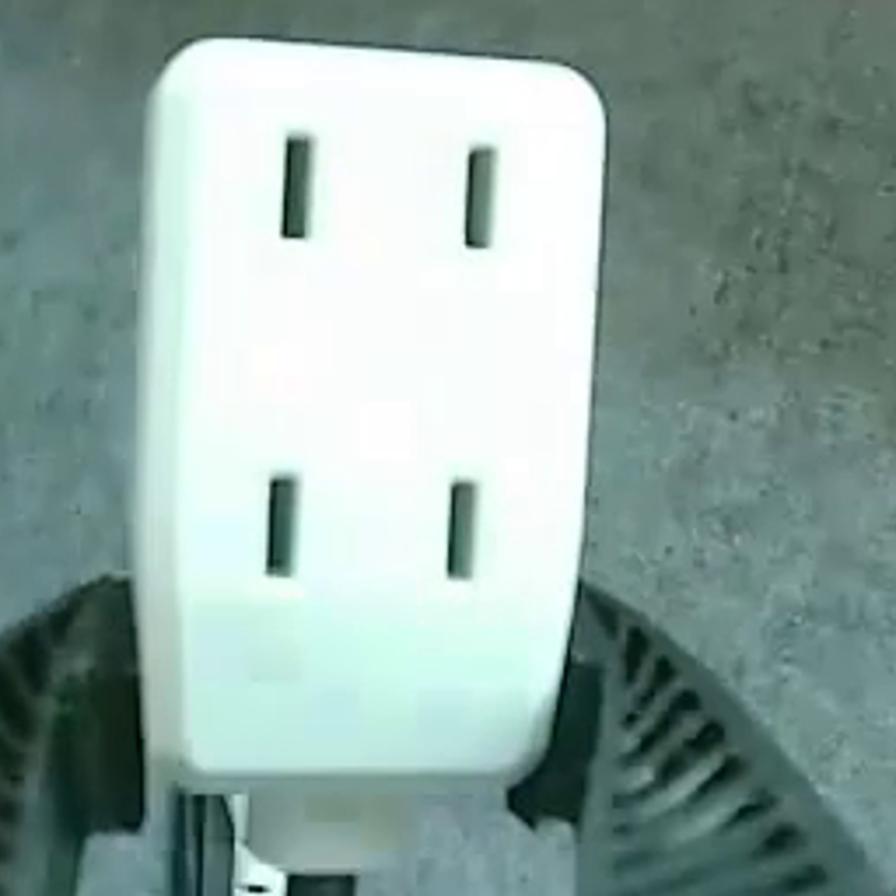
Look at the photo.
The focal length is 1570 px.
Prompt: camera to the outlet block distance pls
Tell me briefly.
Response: About 0.111 m.

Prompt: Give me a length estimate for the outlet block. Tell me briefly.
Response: Estimated 0.052 m.

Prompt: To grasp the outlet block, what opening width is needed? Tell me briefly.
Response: About 0.032 m.

